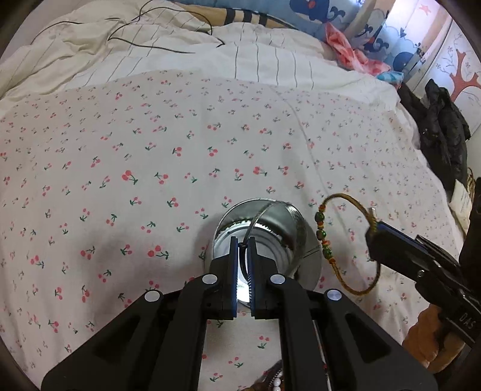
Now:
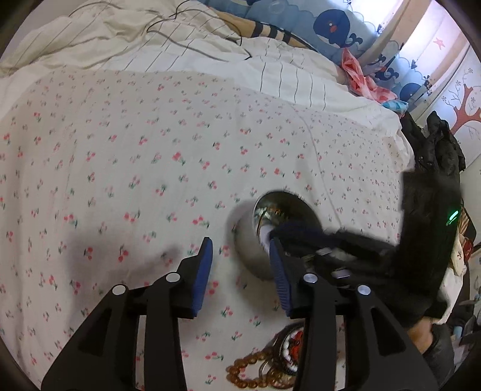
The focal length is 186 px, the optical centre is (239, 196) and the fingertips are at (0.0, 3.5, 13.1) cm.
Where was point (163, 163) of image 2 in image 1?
[114, 185]
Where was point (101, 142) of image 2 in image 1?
[57, 172]
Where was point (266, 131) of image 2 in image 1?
[241, 122]
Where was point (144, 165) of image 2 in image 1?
[94, 191]
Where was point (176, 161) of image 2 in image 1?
[127, 179]
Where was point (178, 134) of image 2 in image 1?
[132, 147]
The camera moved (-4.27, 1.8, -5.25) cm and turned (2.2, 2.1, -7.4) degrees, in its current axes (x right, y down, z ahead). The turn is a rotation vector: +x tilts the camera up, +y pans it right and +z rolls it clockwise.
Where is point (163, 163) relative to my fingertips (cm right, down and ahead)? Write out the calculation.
In image 1: (114, 185)
Lens distortion: too large to triangulate
Depth by eye ≈ 21.0 cm
Right of the camera ≈ -9.3 cm
Down from the camera ≈ -4.0 cm
From the fingertips = (right, down, depth) - fingertips = (-9.3, -4.0, 21.0) - (0.0, 3.5, 13.1) = (-9.3, -7.5, 7.9) cm
Between the fingers? no
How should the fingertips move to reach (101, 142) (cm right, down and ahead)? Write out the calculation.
In image 1: (57, 172)
Lens distortion: too large to triangulate
Depth by eye ≈ 18.9 cm
Right of the camera ≈ -18.3 cm
Down from the camera ≈ -7.1 cm
From the fingertips = (right, down, depth) - fingertips = (-18.3, -7.1, 18.9) - (0.0, 3.5, 13.1) = (-18.3, -10.6, 5.8) cm
Between the fingers? no
